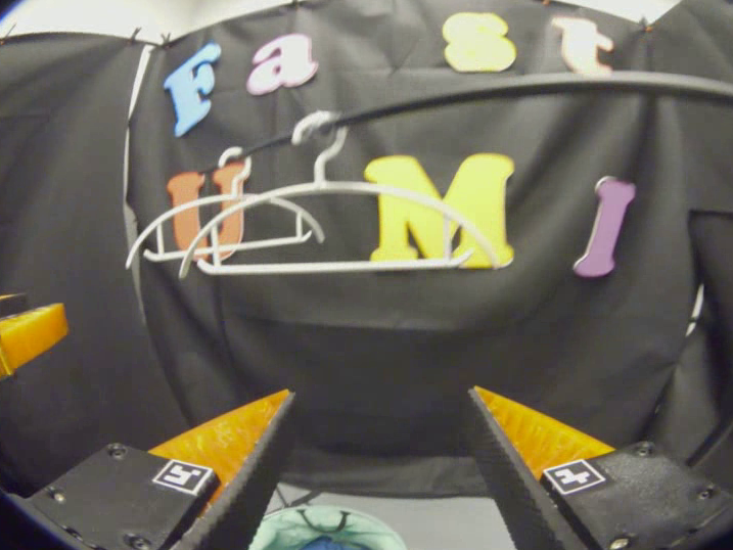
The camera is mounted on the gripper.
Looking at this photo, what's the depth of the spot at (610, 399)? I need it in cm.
approx. 75.3cm
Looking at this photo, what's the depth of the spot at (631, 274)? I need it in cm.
approx. 69.3cm
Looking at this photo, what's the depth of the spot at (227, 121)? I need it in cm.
approx. 74.9cm
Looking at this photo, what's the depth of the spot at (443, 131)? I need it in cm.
approx. 70.6cm
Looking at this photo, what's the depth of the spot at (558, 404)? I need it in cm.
approx. 80.8cm
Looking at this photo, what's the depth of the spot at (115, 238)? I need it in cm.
approx. 69.7cm
